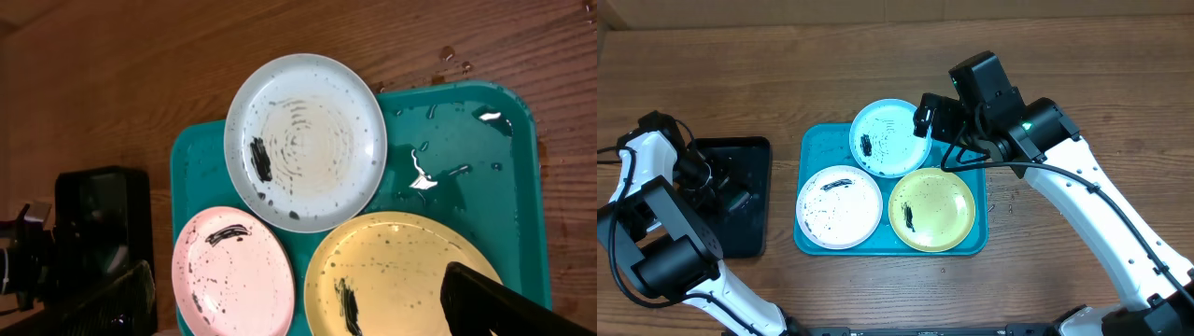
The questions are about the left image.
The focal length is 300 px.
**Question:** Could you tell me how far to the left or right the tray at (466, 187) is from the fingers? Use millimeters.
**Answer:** right 155 mm

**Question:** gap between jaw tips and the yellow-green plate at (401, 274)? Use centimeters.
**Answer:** 23.6 cm

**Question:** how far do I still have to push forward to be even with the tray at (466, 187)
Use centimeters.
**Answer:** 17.1 cm

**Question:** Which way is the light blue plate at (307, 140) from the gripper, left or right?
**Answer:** right

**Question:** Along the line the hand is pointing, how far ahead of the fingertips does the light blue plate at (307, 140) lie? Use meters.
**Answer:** 0.242 m

